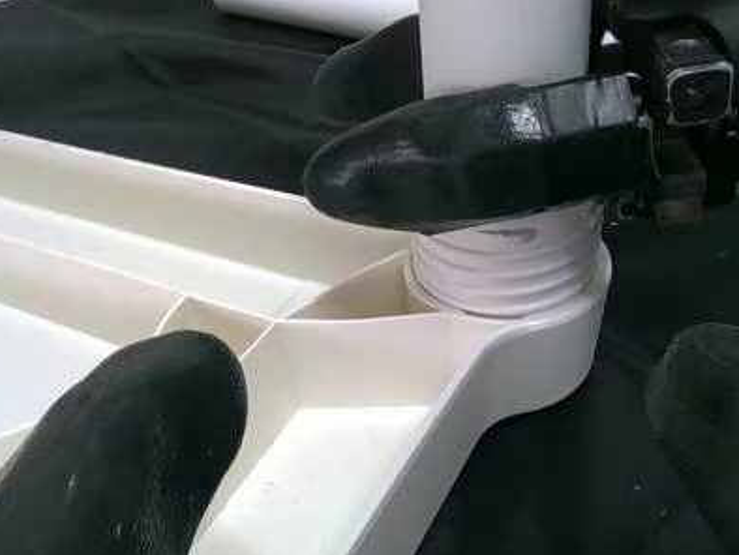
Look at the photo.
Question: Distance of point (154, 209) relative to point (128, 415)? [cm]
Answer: 20.3 centimeters

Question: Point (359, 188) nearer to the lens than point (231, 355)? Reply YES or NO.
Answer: NO

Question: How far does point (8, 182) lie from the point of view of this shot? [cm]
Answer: 30.9 centimeters

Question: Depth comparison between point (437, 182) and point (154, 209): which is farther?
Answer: point (154, 209)

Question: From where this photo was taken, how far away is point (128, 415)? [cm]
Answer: 7.4 centimeters

